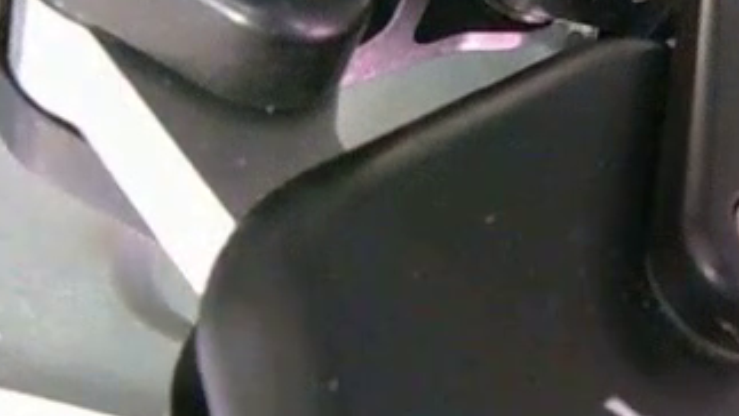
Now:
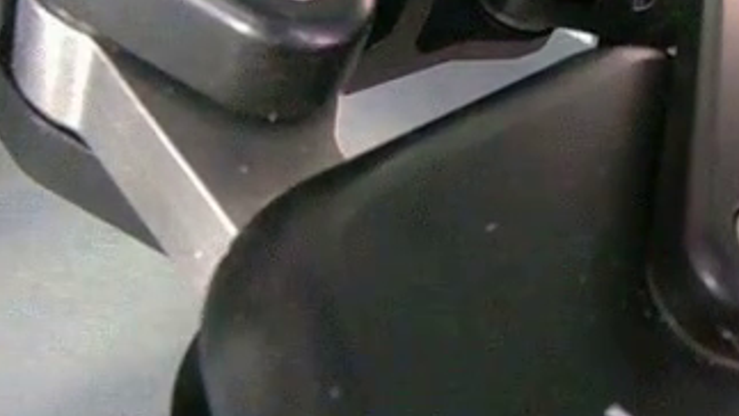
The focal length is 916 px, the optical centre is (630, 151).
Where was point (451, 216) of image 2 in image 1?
on the gripper
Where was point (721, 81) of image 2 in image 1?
moved
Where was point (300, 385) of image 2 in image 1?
on the gripper
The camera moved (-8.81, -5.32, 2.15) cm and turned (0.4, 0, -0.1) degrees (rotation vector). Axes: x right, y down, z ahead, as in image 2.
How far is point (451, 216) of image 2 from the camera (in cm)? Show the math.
In image 1: it moves with the camera, so can't triangulate
Estimated depth: about 6.2 cm
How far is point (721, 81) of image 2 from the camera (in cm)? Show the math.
In image 1: it moved, so can't triangulate
Estimated depth: about 7.7 cm
